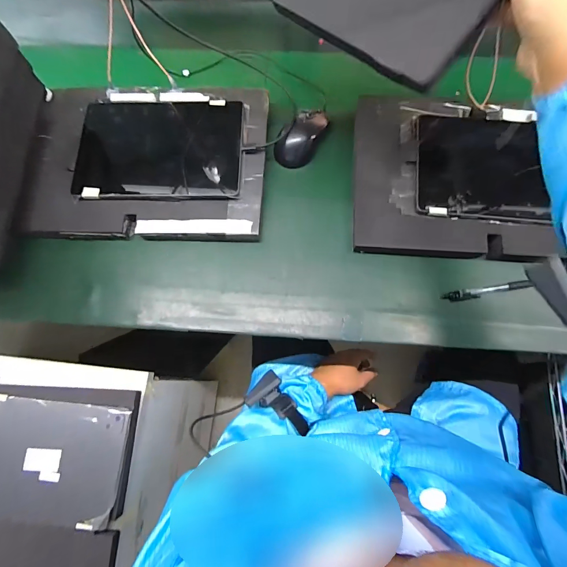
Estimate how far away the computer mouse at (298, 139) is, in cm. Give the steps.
Edge pixels: (324, 112), (281, 166)
Actual span ≈ 11.4 cm
Span in pixels = √((324 - 281)² + (166 - 112)²) = 69 px
Focal length ≈ 320 px
Distance from the camera = focal length × actual span / span in pixels = 320 × 11.4 / 69 = 52.9 cm
